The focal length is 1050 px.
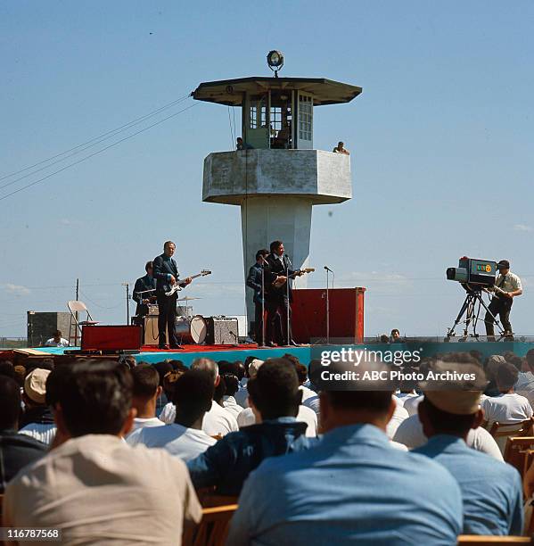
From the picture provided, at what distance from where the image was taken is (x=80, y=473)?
8.60 ft

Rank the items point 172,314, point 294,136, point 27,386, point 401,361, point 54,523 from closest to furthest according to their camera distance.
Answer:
point 54,523 < point 401,361 < point 27,386 < point 172,314 < point 294,136

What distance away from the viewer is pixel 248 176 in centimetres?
2842

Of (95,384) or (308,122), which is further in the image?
(308,122)

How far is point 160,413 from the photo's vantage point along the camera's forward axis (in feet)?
22.6

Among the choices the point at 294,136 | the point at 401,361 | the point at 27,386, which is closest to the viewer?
the point at 401,361

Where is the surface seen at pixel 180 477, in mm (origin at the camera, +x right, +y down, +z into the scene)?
(-227, 537, 2768)

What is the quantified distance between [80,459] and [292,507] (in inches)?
21.3

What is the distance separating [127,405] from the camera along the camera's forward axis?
285 centimetres

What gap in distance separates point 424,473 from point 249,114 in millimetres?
26999

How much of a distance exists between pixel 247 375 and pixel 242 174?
18685 millimetres

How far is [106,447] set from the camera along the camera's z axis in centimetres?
268

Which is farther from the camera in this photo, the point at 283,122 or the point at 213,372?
the point at 283,122

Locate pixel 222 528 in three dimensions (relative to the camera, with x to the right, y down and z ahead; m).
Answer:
(-0.14, 0.81, 3.33)

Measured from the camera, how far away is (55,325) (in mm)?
24344

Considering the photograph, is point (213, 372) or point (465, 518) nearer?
point (465, 518)

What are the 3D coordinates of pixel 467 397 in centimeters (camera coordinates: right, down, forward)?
(64, 40, 338)

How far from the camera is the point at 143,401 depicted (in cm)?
539

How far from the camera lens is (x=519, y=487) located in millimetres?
3234

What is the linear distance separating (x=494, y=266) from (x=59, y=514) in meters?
16.7

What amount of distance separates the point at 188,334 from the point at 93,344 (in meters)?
6.44

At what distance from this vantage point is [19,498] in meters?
2.64

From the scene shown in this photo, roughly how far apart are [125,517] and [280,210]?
27.0m
